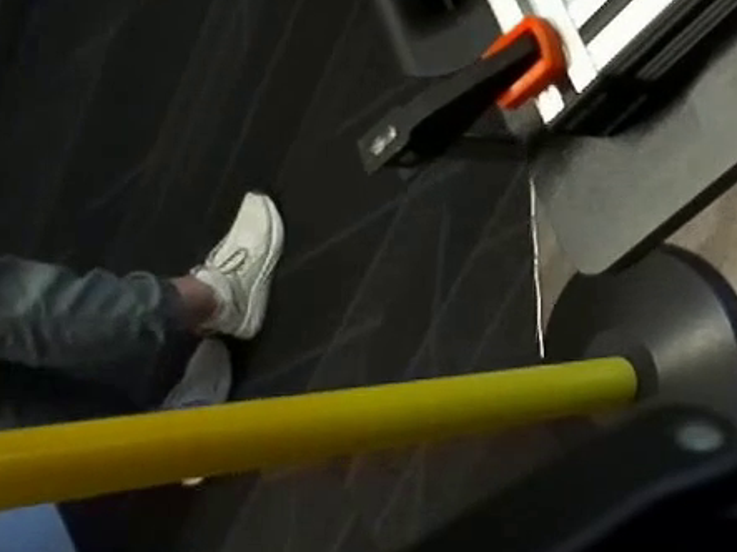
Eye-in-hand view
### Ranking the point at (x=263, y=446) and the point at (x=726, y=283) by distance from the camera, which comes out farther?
point at (x=726, y=283)

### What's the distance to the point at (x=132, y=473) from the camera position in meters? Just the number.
1.13

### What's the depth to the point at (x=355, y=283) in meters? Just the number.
2.11

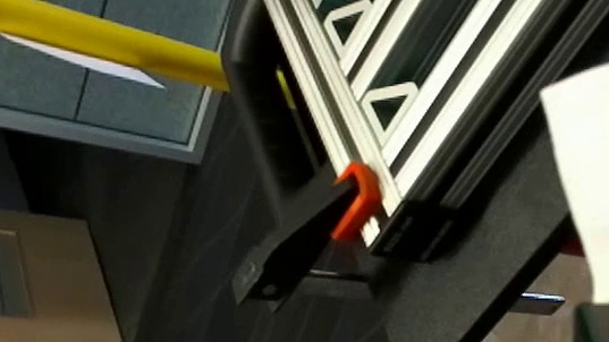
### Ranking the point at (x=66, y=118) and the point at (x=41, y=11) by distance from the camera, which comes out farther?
point at (x=66, y=118)

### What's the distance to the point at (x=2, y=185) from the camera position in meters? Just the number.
4.49

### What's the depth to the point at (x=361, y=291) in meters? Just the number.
0.49

